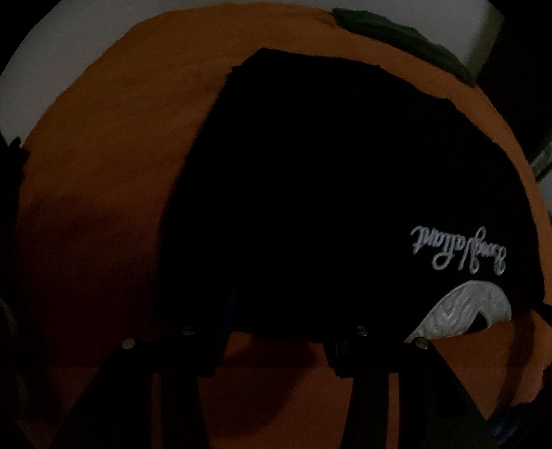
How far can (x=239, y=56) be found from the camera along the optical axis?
0.707ft

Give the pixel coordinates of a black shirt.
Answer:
(345, 207)

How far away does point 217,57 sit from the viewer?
214 mm

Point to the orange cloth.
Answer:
(104, 173)

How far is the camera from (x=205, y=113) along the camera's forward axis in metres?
0.171

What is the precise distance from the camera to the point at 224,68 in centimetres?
20.3
